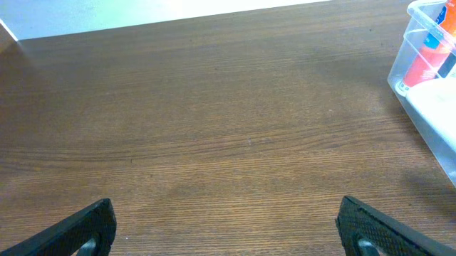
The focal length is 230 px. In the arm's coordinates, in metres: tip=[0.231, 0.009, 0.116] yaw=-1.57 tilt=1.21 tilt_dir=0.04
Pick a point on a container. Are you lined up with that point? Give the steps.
Container: at (420, 78)
Going straight down, the gripper lands: below the image
Offset right in the image ≈ 0.208 m
Offset up in the image ≈ 0.176 m
Image right, in the arm's axes = (cos(yaw), sin(yaw)) = (cos(-1.57), sin(-1.57)) = (0.001, -1.000)
Image up, in the arm's axes = (-sin(yaw), cos(yaw)) = (1.000, 0.001)
Move = offset right × image right + offset up × image up = 0.208 × (0.001, -1.000) + 0.176 × (1.000, 0.001) = (0.176, -0.208) m
Target = tip + move = (0.231, 0.009) + (0.176, -0.208) = (0.407, -0.199) m
Distance to move = √(0.176² + (-0.208)²) = 0.272 m
Lined up (within 0.02 m)? 0.272 ≥ 0.02, so no
